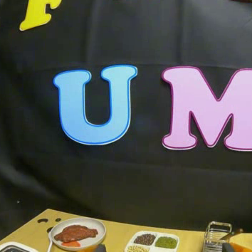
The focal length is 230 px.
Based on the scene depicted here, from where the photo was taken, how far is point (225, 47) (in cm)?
68.7

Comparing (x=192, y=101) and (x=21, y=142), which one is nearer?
(x=192, y=101)

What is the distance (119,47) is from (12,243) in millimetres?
759

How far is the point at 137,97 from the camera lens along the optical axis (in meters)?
0.79

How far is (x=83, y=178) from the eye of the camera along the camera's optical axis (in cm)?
89.5

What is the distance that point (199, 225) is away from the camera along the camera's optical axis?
0.77 m

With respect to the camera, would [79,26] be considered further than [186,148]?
Yes

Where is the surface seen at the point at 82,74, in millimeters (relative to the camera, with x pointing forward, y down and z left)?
(842, -221, 166)

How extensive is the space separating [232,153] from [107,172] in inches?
18.10

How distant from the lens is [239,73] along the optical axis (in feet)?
2.23

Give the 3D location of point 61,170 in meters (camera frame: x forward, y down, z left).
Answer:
(0.926, 0.201, 0.271)

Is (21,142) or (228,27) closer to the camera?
(228,27)

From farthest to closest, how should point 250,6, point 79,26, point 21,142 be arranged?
1. point 21,142
2. point 79,26
3. point 250,6

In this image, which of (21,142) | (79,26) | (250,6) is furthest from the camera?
(21,142)

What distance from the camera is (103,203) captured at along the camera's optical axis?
0.88 metres

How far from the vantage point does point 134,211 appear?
843 mm

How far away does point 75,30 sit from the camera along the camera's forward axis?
33.19 inches

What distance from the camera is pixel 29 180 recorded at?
101.0cm

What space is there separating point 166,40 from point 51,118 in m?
0.55

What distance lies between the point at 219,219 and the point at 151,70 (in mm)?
661

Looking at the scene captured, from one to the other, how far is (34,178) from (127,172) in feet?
1.55

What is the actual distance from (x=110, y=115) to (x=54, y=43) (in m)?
0.43

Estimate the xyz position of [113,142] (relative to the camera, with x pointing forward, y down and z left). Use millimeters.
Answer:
(836, 67, 46)
